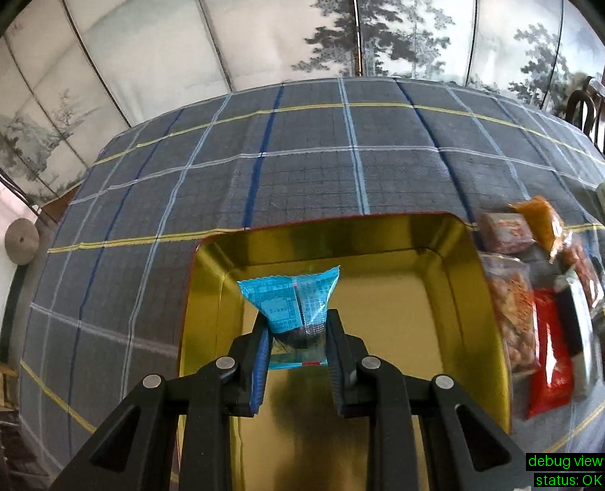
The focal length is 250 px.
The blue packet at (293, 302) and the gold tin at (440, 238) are 11.6 centimetres apart.
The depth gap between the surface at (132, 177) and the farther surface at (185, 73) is 38.5 centimetres.
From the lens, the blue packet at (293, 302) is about 10.1 centimetres away.
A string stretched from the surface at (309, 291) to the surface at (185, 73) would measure 100.4 centimetres.
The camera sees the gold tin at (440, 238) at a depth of 15.2 centimetres.
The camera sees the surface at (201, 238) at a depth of 21.6 centimetres.
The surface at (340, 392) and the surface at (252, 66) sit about 97.8 centimetres from each other.
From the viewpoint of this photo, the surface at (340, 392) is 6.8 centimetres away.
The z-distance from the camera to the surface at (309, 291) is 10.3 centimetres.
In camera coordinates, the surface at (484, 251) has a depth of 16.7 centimetres.
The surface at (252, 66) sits 71.6 centimetres from the camera.
